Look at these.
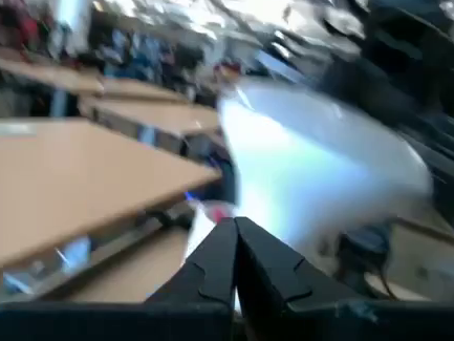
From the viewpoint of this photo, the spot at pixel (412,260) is 322 cm away.
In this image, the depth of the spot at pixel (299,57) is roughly 28 cm.
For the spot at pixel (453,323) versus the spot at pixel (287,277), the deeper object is the spot at pixel (287,277).
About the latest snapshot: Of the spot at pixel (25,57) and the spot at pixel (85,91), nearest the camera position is the spot at pixel (85,91).
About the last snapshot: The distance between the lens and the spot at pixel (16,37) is 325 cm.
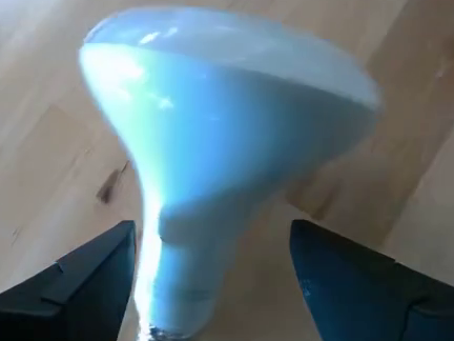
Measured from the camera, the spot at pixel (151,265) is 11 cm away.
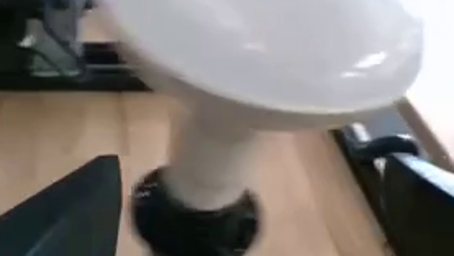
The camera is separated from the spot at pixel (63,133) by 54 cm.
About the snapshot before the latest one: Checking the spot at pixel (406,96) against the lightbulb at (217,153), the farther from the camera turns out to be the spot at pixel (406,96).
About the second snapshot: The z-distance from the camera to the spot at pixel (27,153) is 16 cm.
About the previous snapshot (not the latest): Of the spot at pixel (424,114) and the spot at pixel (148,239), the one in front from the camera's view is the spot at pixel (148,239).
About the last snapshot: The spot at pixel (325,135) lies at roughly 61 cm from the camera.
